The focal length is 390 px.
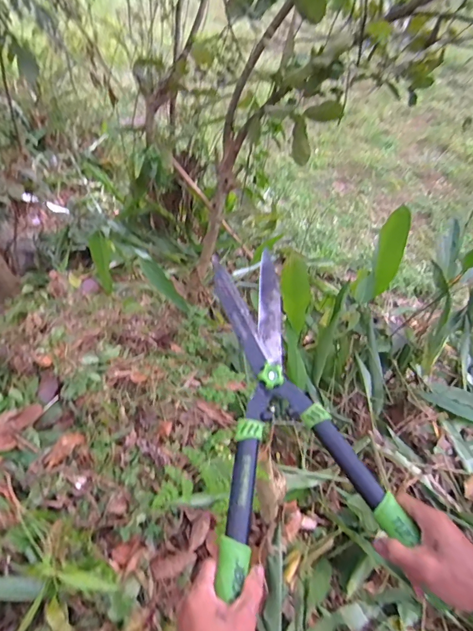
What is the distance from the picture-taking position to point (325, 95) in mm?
1515

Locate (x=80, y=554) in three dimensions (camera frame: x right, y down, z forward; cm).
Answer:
(-48.3, 73.9, 119.9)

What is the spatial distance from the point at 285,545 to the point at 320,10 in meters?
1.671

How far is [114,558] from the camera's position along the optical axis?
4.134 ft

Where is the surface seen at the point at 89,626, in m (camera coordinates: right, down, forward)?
(-0.425, 0.901, 1.123)

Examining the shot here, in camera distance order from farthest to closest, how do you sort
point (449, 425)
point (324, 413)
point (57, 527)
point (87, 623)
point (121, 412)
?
point (449, 425) → point (121, 412) → point (57, 527) → point (87, 623) → point (324, 413)

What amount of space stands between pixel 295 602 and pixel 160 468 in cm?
59.0

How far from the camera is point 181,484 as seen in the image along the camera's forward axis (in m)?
1.385

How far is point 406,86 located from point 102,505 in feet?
8.219

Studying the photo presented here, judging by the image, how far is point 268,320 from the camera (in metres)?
0.588

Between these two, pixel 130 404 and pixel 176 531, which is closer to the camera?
pixel 176 531

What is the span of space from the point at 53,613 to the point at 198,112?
2706 millimetres

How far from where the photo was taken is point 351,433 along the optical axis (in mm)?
1750

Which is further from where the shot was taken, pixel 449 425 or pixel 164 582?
pixel 449 425

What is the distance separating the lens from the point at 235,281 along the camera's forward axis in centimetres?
284.2

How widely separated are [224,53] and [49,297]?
1815 mm

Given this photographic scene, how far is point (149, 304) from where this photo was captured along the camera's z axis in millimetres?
2359

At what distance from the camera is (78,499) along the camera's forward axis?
4.225ft

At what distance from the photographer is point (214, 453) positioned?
1.468 m

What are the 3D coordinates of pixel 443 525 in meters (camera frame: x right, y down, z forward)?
(0.242, 0.246, 0.454)

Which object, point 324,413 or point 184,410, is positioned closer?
point 324,413

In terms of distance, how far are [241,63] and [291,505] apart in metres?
2.443

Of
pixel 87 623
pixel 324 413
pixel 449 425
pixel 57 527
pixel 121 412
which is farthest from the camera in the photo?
pixel 449 425
